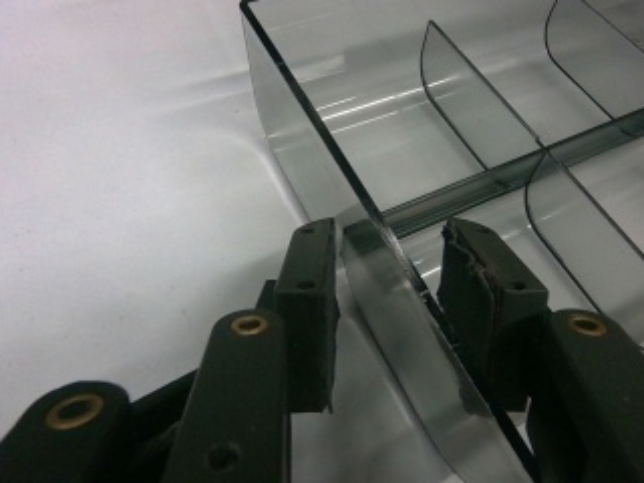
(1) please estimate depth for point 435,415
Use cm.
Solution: 8.4 cm, roughly.
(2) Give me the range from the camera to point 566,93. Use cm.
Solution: 16.3 cm, roughly.
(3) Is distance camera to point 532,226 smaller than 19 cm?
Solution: yes
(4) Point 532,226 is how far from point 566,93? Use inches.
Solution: That's roughly 2.9 in.
